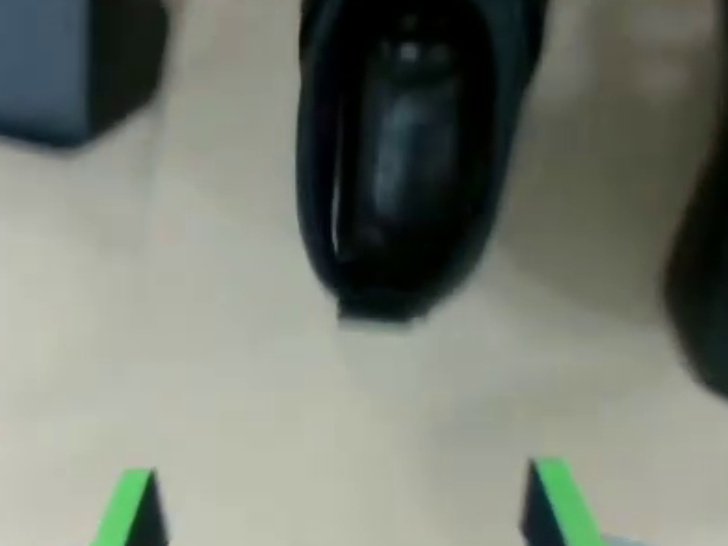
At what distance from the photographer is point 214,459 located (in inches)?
13.77

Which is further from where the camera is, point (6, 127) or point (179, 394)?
point (179, 394)

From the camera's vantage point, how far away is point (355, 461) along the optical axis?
33.6 centimetres

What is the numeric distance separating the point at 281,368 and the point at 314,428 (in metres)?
0.036

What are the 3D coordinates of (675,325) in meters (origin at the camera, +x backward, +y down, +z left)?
(-0.266, 0.022, -0.133)

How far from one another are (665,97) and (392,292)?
15.4cm

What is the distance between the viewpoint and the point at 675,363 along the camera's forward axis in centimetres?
29.3

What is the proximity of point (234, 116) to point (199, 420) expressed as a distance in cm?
16.0

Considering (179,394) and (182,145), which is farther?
(179,394)

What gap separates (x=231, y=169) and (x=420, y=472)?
176mm

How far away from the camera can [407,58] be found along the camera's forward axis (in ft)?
0.635

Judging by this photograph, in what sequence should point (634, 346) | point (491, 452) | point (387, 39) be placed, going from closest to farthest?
point (387, 39) → point (634, 346) → point (491, 452)

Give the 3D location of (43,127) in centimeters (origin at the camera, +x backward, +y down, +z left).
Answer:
(-24.2, -5.8, 12.6)

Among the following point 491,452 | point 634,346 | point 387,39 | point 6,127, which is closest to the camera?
point 387,39

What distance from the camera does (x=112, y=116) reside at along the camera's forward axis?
0.850 ft

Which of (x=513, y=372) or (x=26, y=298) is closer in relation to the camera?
(x=513, y=372)

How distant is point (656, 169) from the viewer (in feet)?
0.886

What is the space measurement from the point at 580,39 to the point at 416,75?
0.351 feet

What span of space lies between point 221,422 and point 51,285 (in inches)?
4.66

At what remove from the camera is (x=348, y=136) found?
20.5cm

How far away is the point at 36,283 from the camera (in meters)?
0.337

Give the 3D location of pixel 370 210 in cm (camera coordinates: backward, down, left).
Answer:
(-21.0, -1.9, -0.2)

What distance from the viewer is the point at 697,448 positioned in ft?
0.997
